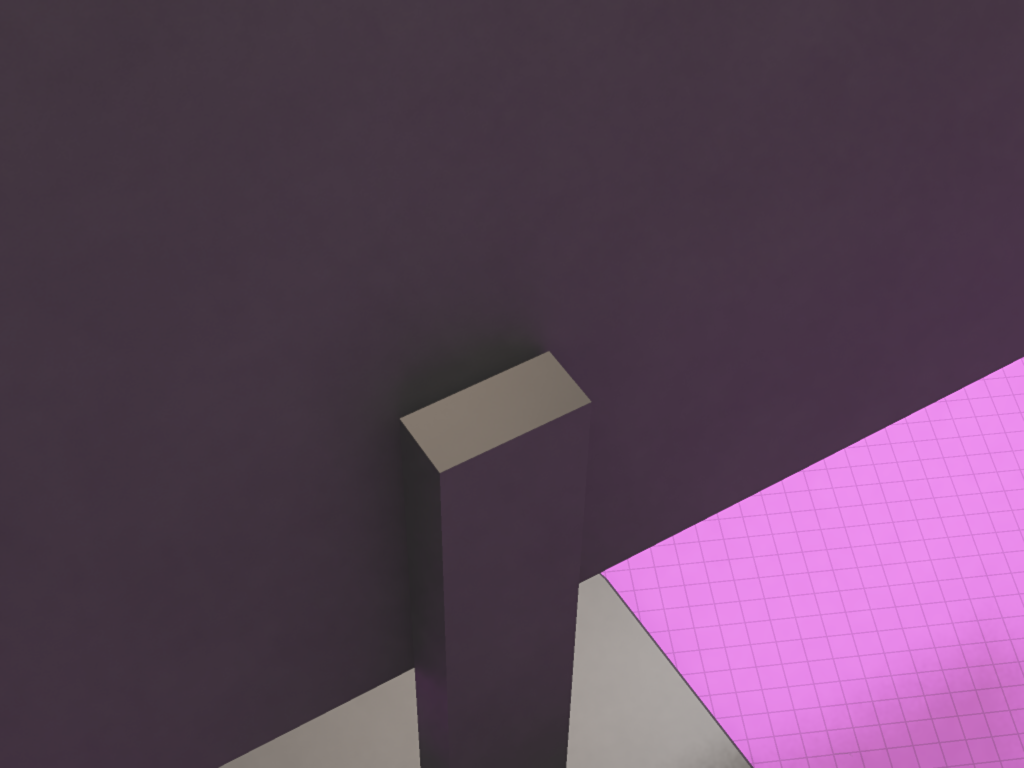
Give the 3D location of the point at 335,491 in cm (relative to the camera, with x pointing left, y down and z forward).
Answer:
(5.6, 3.4, 55.9)

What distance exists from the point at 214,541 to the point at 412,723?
0.267 metres

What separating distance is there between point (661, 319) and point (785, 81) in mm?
94

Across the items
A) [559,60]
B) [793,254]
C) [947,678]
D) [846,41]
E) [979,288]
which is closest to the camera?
[559,60]

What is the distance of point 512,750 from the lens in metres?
0.693

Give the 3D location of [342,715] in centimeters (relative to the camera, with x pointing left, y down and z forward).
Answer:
(7.6, 14.8, 78.7)

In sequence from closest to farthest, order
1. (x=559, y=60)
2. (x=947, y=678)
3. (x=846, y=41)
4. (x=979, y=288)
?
1. (x=559, y=60)
2. (x=846, y=41)
3. (x=979, y=288)
4. (x=947, y=678)

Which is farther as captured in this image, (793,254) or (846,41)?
(793,254)

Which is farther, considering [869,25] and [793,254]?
[793,254]

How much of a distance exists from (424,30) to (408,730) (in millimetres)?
415

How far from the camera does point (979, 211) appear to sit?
661mm

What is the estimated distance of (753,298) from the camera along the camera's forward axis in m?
0.616

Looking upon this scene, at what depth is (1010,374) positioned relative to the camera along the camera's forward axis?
0.937m

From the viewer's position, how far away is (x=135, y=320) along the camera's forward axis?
1.509 feet

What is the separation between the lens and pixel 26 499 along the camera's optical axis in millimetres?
484

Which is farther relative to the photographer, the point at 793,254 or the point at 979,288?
the point at 979,288

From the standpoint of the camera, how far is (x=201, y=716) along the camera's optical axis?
60.5 centimetres

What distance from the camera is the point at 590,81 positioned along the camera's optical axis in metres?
0.493

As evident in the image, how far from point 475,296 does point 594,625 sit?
0.324 metres

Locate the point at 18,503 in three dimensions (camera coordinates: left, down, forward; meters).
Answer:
(0.135, 0.033, 0.483)

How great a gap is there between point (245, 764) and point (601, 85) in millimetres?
397

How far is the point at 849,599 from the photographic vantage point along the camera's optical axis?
0.842 meters

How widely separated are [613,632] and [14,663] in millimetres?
349
